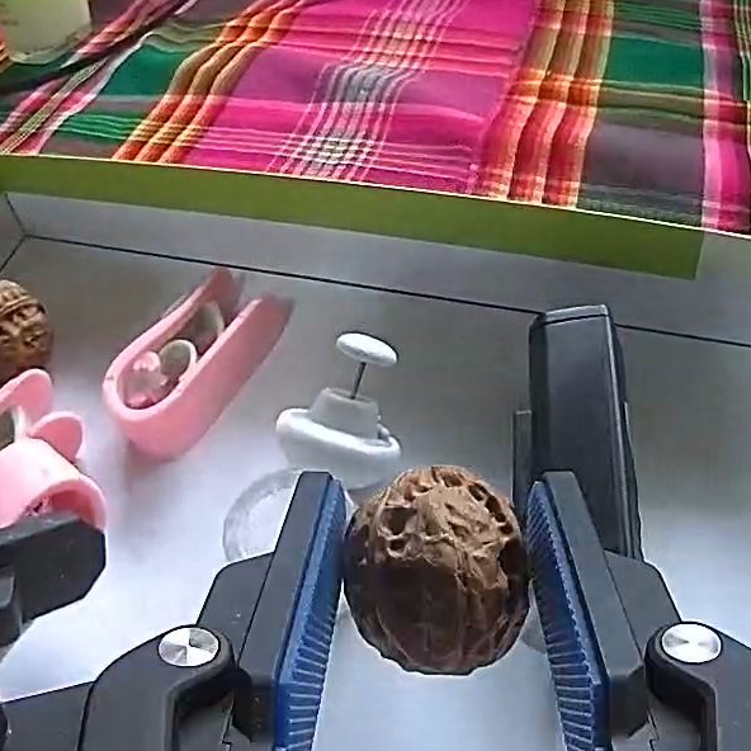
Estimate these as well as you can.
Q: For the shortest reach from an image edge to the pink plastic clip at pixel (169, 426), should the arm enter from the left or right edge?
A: Left
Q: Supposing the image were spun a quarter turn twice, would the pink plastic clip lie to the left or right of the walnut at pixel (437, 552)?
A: Right
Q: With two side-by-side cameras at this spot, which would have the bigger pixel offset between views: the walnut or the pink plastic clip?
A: The walnut
